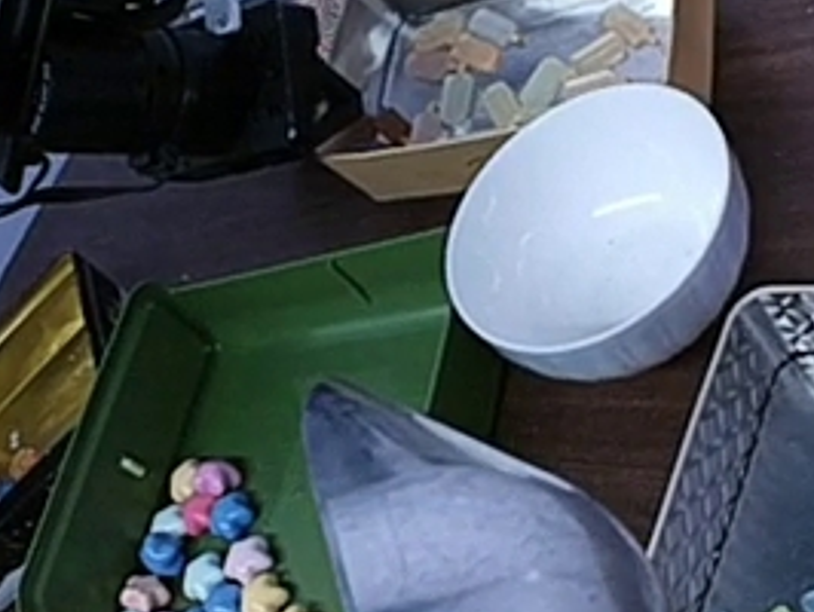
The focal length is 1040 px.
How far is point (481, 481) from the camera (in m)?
0.118
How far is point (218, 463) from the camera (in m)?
0.491
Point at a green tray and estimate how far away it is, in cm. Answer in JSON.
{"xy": [215, 365], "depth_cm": 55.5}
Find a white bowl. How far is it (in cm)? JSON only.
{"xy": [598, 243], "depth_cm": 41.5}
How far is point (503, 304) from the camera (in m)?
0.391
